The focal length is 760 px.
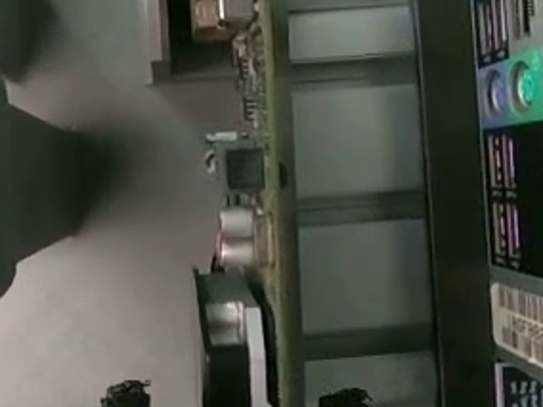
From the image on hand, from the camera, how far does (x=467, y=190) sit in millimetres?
210

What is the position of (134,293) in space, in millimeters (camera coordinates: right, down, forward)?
(-39, 26, 214)

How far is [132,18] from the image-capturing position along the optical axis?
211 millimetres

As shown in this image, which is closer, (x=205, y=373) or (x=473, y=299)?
(x=205, y=373)

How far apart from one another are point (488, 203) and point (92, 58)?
0.381 ft

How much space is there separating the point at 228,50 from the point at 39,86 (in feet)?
0.181

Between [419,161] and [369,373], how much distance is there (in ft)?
0.210

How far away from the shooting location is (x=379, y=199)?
0.225 metres

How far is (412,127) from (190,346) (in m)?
0.091

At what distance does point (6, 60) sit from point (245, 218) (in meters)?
0.088

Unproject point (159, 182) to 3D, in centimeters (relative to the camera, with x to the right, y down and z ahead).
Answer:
(-3.2, -0.6, 21.3)

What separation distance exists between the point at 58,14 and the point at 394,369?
0.142 m

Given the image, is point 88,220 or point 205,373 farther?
point 88,220

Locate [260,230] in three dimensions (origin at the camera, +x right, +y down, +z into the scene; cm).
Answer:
(-0.2, 0.5, 14.2)

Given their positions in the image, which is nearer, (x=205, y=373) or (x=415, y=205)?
(x=205, y=373)

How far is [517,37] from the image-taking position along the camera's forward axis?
0.185 metres

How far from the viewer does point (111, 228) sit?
8.36 inches

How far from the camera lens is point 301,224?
223 mm

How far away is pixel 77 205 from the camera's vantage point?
0.206 meters

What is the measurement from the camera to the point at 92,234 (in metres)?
0.212

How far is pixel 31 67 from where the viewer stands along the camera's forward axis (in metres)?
0.207
